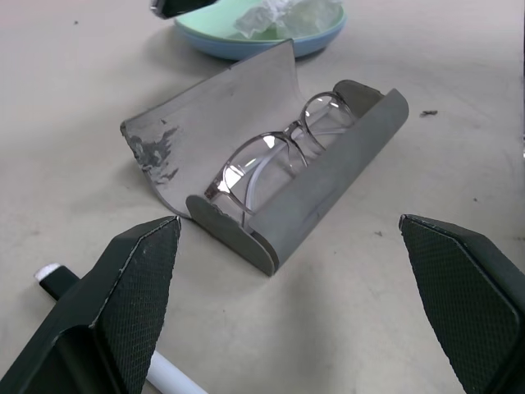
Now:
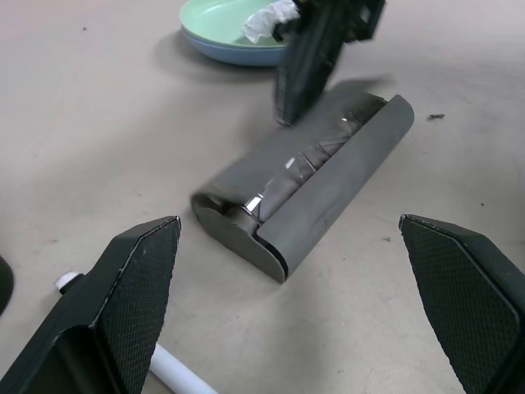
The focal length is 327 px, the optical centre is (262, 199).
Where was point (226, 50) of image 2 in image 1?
[220, 45]
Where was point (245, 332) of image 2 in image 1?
[232, 326]
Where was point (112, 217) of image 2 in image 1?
[98, 209]
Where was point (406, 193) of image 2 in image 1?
[399, 188]
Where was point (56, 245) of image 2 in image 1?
[38, 237]
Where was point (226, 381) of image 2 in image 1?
[211, 376]
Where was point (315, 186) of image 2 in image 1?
[306, 178]
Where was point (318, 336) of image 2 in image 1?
[307, 331]
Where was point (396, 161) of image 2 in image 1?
[389, 156]
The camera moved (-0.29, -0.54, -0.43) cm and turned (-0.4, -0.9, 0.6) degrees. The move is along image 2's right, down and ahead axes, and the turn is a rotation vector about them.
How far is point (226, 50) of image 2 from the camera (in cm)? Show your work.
In image 1: (220, 45)
Lens distortion: small
Without the rotation = (220, 45) rotated by (0.4, 0.9, -0.6) degrees = (223, 43)
Shift in y = 43 − 50 = -7 px, too small to triangulate
Depth by eye ≈ 29.9 cm
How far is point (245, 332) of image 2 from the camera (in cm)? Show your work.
In image 1: (232, 326)
Lens distortion: small
Without the rotation = (232, 326) rotated by (0.4, 0.9, -0.6) degrees = (239, 323)
Shift in y = 323 − 332 = -9 px, too small to triangulate
Depth by eye ≈ 14.6 cm
